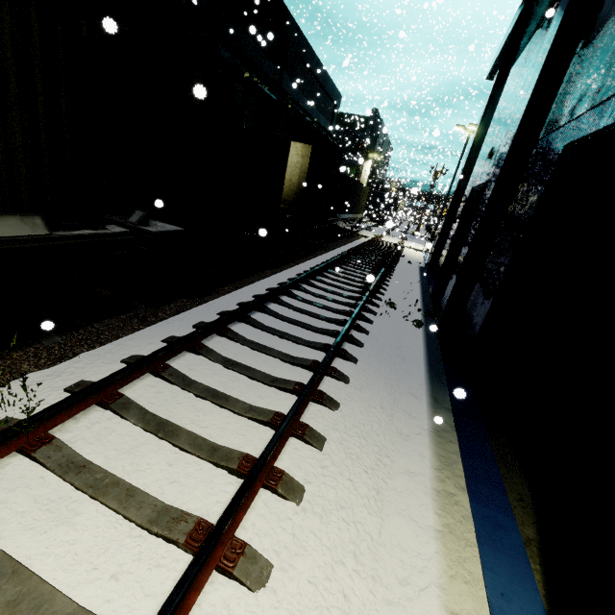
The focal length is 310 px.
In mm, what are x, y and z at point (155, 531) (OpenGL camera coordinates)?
(-1210, -1783, -2443)

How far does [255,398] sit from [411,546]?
2384 mm

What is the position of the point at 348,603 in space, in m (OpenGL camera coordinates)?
(0.32, -2.30, -2.38)

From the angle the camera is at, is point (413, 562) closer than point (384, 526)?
Yes

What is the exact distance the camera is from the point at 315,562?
2.52 metres

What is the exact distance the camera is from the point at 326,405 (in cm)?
433

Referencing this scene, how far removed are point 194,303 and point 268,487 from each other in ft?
16.0

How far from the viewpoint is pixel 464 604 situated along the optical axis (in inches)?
102

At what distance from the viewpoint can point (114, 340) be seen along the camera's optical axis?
197 inches

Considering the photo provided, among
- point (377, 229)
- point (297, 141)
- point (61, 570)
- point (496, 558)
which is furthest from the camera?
point (377, 229)

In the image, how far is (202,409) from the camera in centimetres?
385

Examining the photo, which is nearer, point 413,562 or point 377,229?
point 413,562

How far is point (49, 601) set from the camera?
77.4 inches

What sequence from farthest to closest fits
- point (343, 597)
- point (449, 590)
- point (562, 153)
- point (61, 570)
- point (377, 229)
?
point (377, 229), point (562, 153), point (449, 590), point (343, 597), point (61, 570)

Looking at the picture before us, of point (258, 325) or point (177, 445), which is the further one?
point (258, 325)

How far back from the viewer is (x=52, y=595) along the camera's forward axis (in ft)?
6.54

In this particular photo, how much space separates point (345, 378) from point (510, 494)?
101 inches

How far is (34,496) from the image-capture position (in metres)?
2.53

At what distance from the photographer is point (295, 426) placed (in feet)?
12.2

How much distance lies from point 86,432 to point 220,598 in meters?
2.08

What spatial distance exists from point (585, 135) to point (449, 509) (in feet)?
19.2

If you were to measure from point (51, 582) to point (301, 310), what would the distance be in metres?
5.94

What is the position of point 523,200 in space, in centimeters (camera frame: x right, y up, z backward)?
(472, 234, -672)
